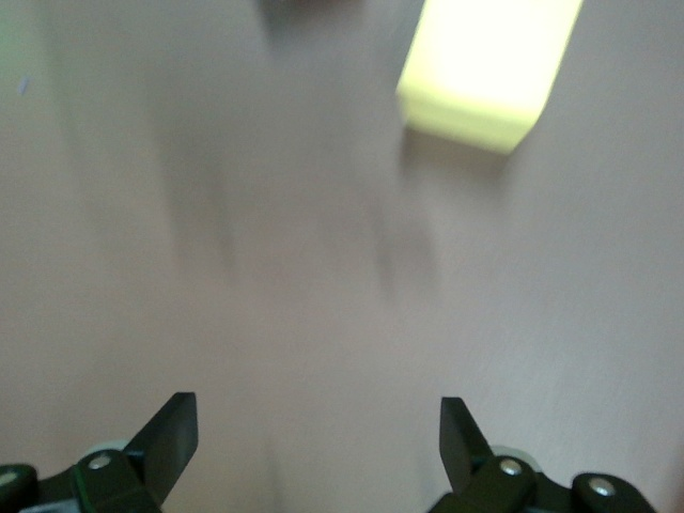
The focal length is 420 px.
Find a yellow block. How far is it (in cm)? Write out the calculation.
Position in the image: (481, 68)
Endpoints: (414, 37), (553, 82)
Apparent size = sqrt((553 - 414)^2 + (82 - 37)^2) = 146 px
Real size ≈ 6.3 cm
Distance from the camera = focal length * real size / apparent size = 420 * 6.3 / 146 = 18.1 cm
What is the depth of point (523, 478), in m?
0.092
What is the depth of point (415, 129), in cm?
24.1
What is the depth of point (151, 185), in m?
0.275
